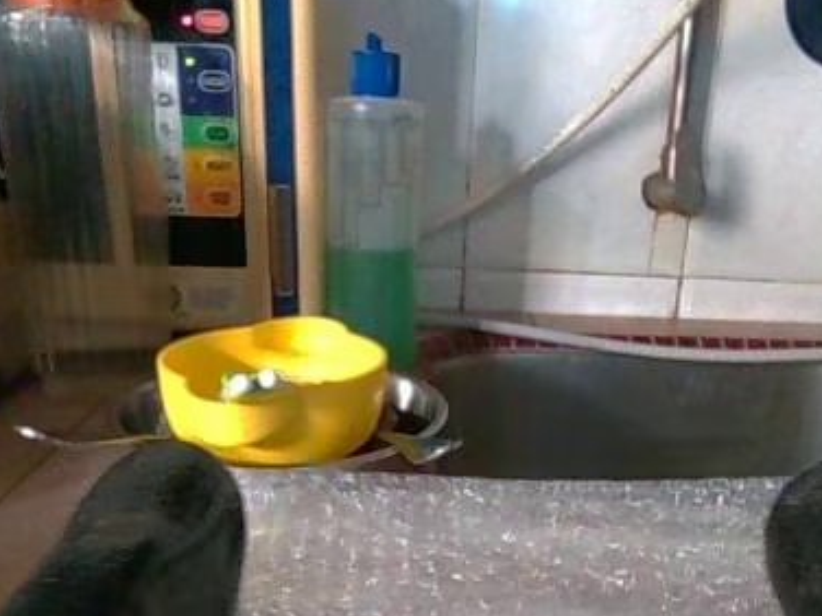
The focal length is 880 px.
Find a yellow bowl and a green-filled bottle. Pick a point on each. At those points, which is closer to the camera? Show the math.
Yellow bowl: pixel (320, 418), depth: about 38.5 cm
Green-filled bottle: pixel (372, 125), depth: about 53.3 cm
Comparison: 38.5 < 53.3
Closer: yellow bowl
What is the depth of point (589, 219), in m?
0.747
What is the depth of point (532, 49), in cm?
69.7
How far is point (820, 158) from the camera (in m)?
0.742
